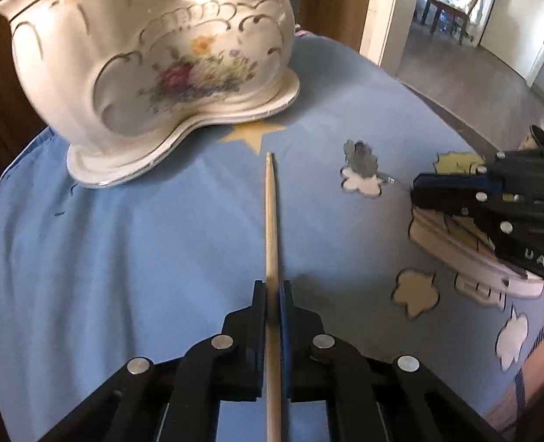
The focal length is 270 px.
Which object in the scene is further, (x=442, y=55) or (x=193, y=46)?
(x=442, y=55)

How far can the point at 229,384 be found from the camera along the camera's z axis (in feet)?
0.209

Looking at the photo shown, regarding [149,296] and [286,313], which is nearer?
[286,313]

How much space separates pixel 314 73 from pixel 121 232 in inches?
8.74

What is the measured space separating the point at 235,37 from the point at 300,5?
70.3 cm

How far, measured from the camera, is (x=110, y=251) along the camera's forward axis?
13.7cm

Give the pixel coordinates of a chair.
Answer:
(456, 5)

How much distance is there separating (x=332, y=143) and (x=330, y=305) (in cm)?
11.6

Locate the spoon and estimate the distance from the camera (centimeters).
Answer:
(360, 159), 17.9 centimeters

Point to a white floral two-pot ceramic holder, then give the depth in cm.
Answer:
(151, 70), 10.9 cm

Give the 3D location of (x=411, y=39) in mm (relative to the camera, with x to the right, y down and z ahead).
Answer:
(1196, -1562, 1673)

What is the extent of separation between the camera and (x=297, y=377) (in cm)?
6.6

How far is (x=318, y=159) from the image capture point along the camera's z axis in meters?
0.178

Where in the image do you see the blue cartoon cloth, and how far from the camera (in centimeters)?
[133,254], 13.8 centimeters

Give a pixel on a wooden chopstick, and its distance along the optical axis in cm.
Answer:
(270, 210), 15.3 cm

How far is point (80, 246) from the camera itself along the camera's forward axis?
136 mm

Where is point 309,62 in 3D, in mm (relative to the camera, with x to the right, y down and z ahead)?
(39, -166, 245)

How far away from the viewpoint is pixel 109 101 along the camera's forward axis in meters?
0.104

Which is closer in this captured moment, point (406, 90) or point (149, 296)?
point (149, 296)

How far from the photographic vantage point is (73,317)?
11.3 cm

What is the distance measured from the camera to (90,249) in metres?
0.136

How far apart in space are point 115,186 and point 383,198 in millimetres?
179
